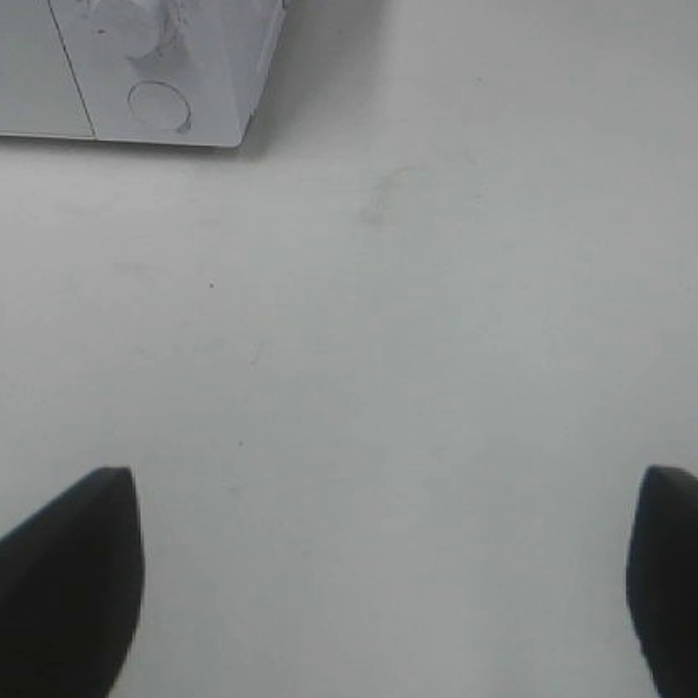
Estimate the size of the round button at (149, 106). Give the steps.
Real span ~ 3.6 cm
Edges: (129, 106), (188, 106)
Span in the image = 188 - 129 = 59 px
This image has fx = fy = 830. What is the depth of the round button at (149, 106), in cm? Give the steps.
Distance = focal length * real span / span in the image = 830 * 3.6 / 59 = 50.6 cm
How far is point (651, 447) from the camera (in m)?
0.398
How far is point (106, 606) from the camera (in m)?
0.108
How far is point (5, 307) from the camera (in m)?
0.457
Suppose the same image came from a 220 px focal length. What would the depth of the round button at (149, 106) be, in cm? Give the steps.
Distance = focal length * real span / span in the image = 220 * 3.6 / 59 = 13.4 cm
